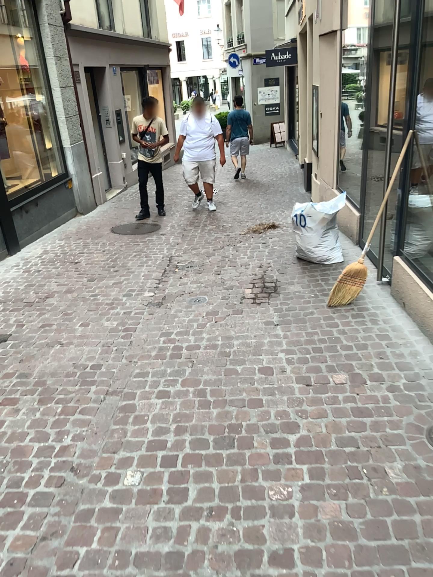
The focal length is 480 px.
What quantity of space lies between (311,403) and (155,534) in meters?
1.08

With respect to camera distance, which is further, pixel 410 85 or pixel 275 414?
pixel 410 85

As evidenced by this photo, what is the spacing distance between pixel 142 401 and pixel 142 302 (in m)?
1.53

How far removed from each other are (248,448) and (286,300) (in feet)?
6.05

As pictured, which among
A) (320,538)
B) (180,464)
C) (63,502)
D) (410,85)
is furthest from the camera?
(410,85)

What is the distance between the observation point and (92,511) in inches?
78.9

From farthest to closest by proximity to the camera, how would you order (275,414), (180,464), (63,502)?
(275,414) → (180,464) → (63,502)

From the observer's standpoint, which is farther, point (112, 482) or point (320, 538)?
point (112, 482)

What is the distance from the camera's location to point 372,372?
9.25ft

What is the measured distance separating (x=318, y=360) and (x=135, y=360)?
1189 millimetres

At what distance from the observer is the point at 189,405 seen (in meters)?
2.67

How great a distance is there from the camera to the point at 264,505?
197 centimetres

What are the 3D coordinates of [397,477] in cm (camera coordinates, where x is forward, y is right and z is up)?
(205, 77, -83)

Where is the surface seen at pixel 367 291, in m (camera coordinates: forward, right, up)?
(3.93, 1.24, -0.07)

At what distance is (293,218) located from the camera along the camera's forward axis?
4648mm

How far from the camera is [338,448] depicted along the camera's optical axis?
225cm

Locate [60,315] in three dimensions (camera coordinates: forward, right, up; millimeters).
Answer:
(4012, -1288, -278)

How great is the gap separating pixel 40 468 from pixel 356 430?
1520 millimetres

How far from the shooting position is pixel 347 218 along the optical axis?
4617 mm

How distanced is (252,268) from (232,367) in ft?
6.15

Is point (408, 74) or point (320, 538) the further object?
point (408, 74)

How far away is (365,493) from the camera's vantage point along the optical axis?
6.50 ft

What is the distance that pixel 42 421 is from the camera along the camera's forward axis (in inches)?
103
